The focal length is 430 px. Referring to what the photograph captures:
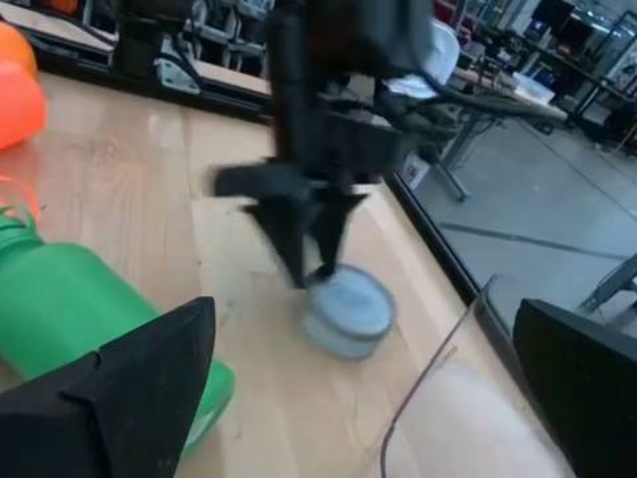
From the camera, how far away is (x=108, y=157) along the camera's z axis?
441 mm

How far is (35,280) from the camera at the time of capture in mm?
234

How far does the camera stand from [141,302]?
9.82 inches

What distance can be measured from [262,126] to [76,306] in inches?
17.71

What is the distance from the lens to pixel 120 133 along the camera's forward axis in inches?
18.88

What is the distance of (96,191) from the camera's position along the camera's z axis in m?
0.395

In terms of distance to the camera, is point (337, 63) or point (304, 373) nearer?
point (337, 63)

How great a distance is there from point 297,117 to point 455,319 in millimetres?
302

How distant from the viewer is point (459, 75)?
7.750 feet

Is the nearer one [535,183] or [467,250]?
[467,250]

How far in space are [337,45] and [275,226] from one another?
123 millimetres

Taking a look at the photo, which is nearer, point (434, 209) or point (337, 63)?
point (337, 63)

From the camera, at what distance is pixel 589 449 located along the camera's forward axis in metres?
0.078

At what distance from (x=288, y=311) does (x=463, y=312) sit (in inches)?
8.59

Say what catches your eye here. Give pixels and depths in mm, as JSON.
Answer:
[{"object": "can", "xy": [348, 316], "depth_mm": 346}]

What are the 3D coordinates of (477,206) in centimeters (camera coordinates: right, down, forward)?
(113.2, -23.3, 304.3)

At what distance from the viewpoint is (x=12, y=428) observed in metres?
0.046

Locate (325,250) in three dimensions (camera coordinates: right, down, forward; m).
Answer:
(0.006, 0.009, 0.342)
